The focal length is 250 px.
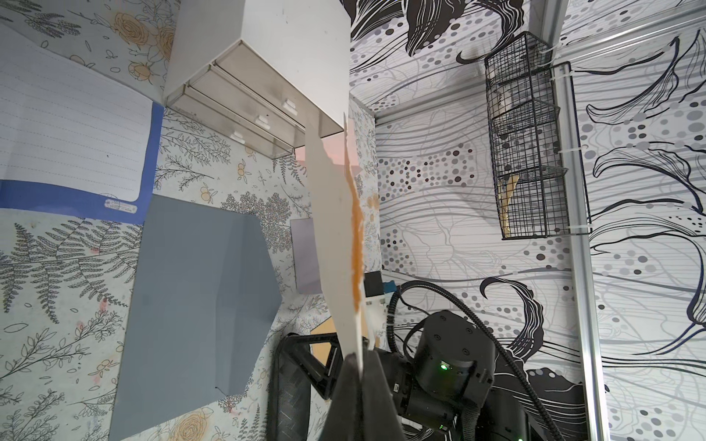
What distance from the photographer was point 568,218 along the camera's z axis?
0.528 metres

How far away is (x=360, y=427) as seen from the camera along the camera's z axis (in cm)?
6.1

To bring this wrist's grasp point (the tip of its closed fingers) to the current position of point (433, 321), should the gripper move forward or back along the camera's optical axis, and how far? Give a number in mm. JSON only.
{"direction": "forward", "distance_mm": 163}

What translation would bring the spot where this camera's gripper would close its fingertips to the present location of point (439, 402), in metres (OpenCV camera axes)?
(0.085, 0.126, 0.163)

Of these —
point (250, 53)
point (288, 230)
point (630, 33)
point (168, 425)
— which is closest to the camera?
point (250, 53)

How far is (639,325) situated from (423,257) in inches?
17.47

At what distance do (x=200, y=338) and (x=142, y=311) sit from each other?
2.74 inches

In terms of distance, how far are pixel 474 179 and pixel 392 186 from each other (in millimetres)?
232

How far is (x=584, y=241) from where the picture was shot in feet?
1.692

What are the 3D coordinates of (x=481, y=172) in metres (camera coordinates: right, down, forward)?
(0.325, -0.121, 0.648)

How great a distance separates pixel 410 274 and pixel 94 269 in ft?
2.164

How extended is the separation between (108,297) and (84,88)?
179 mm

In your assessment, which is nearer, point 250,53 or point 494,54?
point 250,53

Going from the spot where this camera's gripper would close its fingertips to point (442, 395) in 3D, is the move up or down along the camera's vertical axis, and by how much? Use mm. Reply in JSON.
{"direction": "down", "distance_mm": 109}

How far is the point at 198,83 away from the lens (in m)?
0.248

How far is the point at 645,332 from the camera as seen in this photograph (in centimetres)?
48.3

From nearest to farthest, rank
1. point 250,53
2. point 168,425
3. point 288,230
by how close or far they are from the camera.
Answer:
point 250,53 < point 168,425 < point 288,230

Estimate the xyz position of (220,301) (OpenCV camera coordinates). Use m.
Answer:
(-0.174, 0.095, 0.315)

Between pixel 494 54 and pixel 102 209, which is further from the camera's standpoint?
pixel 494 54

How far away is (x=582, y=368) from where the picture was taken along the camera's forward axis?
518 millimetres

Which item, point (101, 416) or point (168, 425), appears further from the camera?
point (168, 425)

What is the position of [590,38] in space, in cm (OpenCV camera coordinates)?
(48.2, -35.7, 51.4)

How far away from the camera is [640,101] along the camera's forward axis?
1.631 feet

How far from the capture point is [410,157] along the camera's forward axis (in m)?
0.748

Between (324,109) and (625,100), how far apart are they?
2.089 ft

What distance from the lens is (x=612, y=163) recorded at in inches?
20.31

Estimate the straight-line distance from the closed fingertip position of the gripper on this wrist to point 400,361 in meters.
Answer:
0.228
